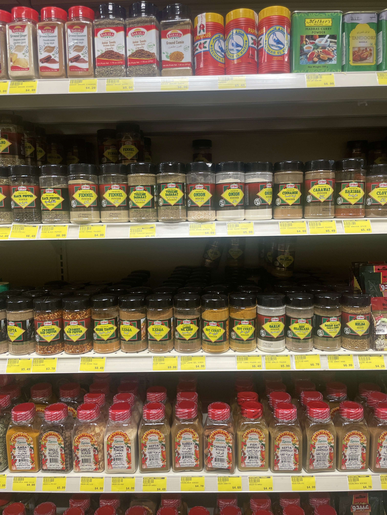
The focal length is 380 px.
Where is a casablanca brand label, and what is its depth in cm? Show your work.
Location: (220, 449)
Endpoints: (219, 468), (220, 429)
Size in pixels = sqrt((220 - 219)**2 + (468 - 429)**2) = 39 px
True size ~ 7.8 cm
Depth = focal length * true size / size in pixels = 380 * 7.8 / 39 = 76.0 cm
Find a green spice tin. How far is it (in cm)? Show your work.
Location: (316, 41)
Endpoints: (312, 72), (319, 11)
Size in pixels = sqrt((319 - 312)**2 + (72 - 11)**2) = 61 px
True size ~ 11.9 cm
Depth = focal length * true size / size in pixels = 380 * 11.9 / 61 = 74.1 cm
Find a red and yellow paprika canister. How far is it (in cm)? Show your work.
Location: (274, 40)
Endpoints: (273, 72), (274, 5)
Size in pixels = sqrt((274 - 273)**2 + (72 - 5)**2) = 67 px
True size ~ 12.8 cm
Depth = focal length * true size / size in pixels = 380 * 12.8 / 67 = 72.6 cm
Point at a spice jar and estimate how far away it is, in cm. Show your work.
Location: (110, 40)
Endpoints: (109, 2), (110, 76)
Size in pixels = sqrt((110 - 109)**2 + (76 - 2)**2) = 74 px
True size ~ 14.3 cm
Depth = focal length * true size / size in pixels = 380 * 14.3 / 74 = 73.4 cm
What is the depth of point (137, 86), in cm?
72.1
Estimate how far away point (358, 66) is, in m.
0.752
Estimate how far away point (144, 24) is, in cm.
73.8
